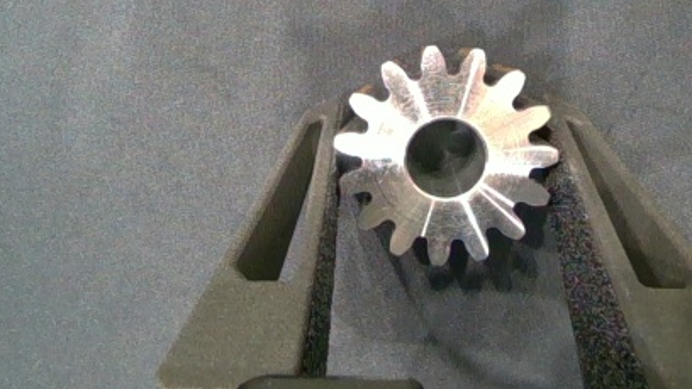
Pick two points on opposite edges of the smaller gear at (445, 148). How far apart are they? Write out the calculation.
True span ≈ 3.8 cm
Edges: (430, 46), (460, 241)
Span in pixels = sqrt((460 - 430)^2 + (241 - 46)^2) = 197 px
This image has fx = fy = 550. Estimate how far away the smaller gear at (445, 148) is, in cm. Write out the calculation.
Distance from the camera = focal length * true span / span in pixels = 550 * 3.8 / 197 = 10.6 cm
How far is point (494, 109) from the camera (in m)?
0.107
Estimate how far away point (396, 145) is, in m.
0.107
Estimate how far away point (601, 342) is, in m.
0.082
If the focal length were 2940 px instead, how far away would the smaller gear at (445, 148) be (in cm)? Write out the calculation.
Distance from the camera = focal length * true span / span in pixels = 2940 * 3.8 / 197 = 56.7 cm
